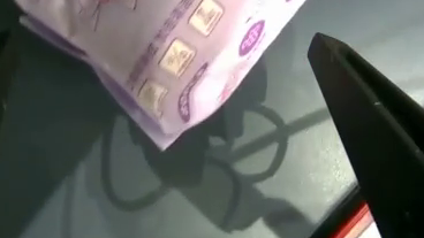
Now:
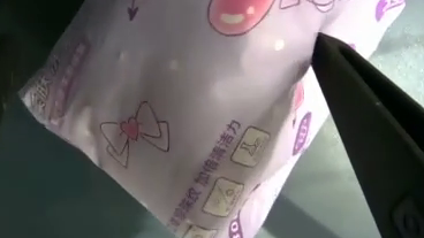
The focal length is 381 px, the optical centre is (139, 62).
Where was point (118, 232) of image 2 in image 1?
[75, 142]
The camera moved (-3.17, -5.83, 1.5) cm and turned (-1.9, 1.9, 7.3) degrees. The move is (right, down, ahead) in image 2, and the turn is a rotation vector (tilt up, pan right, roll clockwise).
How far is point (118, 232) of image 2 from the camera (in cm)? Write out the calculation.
Same point in image 1: (75, 142)
Lens distortion: small
With the camera's turn undone = (75, 142) rotated by (1.9, -1.9, -7.3) degrees = (72, 138)
Parallax in y = 138 - 232 = -94 px
Pixels from centre = 138 - 62 = 76 px
Depth = (focal length * move down - pixels from centre * move ahead) / parallax = (381 * (-5.83) - 76 * 1.5) / (-94) = (-2221.23 - 114) / (-94) = -2335.23 / (-94) = 24.8 cm
